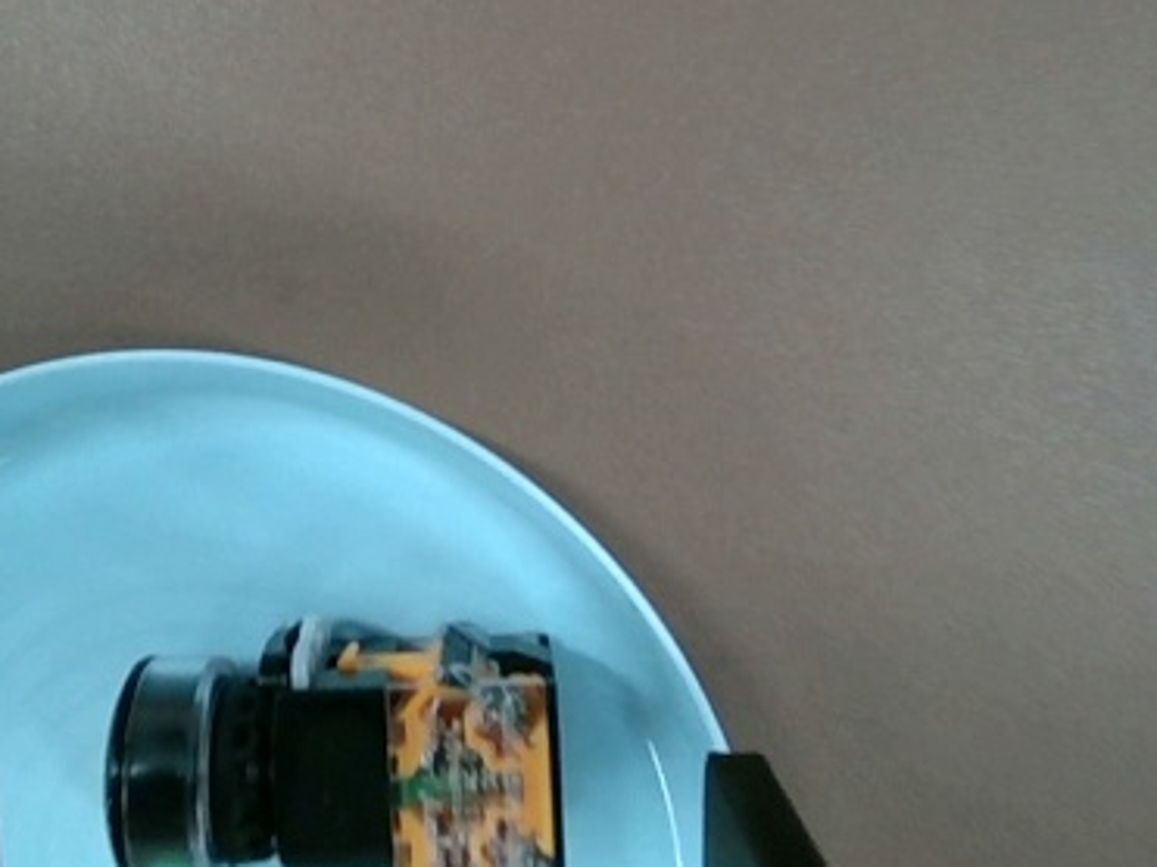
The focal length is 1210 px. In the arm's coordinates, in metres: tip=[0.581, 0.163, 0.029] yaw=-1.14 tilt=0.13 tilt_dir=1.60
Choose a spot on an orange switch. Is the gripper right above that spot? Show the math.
Orange switch: pixel (466, 771)
Spot straight below the gripper: (374, 746)
Gap right in the image: about 0.013 m
Gap up in the image: about -0.005 m
Image right, in the arm's axes = (cos(yaw), sin(yaw)) = (cos(-1.14), sin(-1.14)) = (0.418, -0.909)
Image up, in the arm's axes = (-sin(yaw), cos(yaw)) = (0.909, 0.418)
Move = gap right * image right + gap up * image up = 0.013 * (0.418, -0.909) + (-0.005) * (0.909, 0.418) = (0.001, -0.014) m
Target = tip + move = (0.581, 0.163) + (0.001, -0.014) = (0.582, 0.149) m
Distance to move = sqrt(0.001^2 + (-0.014)^2) = 0.014 m
Lined up (within 0.02 m)? 0.014 < 0.02, so yes
